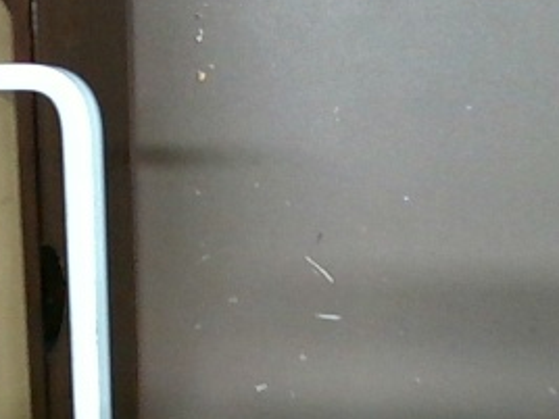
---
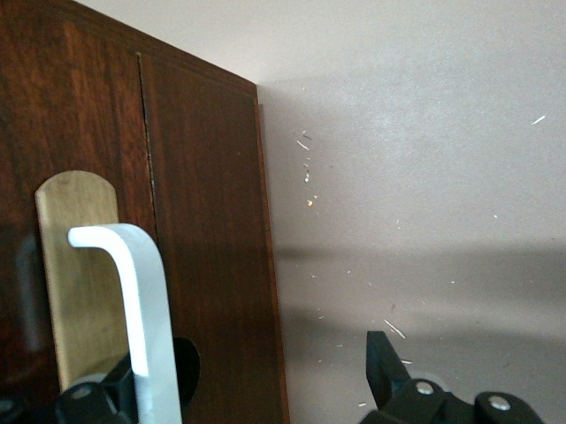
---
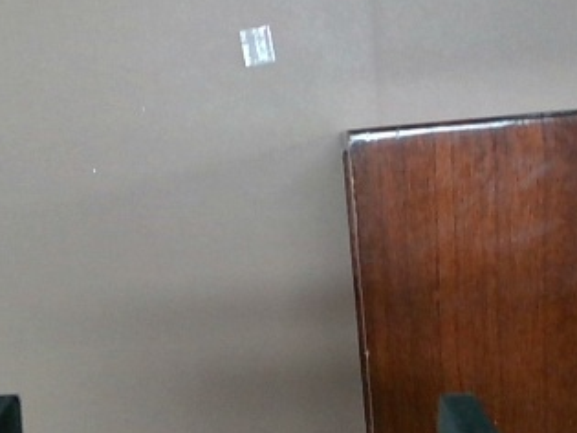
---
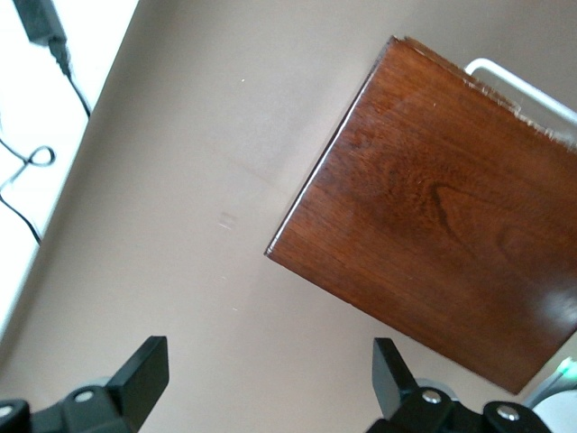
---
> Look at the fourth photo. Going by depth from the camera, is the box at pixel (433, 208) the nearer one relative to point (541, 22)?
Yes
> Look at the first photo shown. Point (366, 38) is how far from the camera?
Approx. 14.2 in
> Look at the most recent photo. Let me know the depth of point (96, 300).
Approx. 25.9 in
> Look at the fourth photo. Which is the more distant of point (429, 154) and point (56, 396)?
Point (56, 396)
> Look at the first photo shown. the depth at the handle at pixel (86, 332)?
Approx. 8.8 in
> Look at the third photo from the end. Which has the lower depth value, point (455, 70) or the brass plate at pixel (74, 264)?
The brass plate at pixel (74, 264)
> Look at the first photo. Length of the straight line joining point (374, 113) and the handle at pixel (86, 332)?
Approx. 7.4 in
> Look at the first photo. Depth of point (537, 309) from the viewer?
Approx. 14.6 in
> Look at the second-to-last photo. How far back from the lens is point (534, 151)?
Approx. 13.8 in
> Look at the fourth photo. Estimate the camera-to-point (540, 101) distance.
Approx. 15.0 in
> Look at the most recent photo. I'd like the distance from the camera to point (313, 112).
Approx. 21.6 in
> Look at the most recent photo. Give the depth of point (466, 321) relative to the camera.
Approx. 15.3 in
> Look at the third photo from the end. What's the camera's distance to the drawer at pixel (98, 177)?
Approx. 5.4 in
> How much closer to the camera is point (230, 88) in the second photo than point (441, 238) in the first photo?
5.6 in
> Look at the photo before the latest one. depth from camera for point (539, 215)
Approx. 14.0 in
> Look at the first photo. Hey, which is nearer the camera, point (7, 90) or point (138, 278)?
Point (7, 90)
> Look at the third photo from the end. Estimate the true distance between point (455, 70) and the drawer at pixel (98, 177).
Approx. 7.8 in
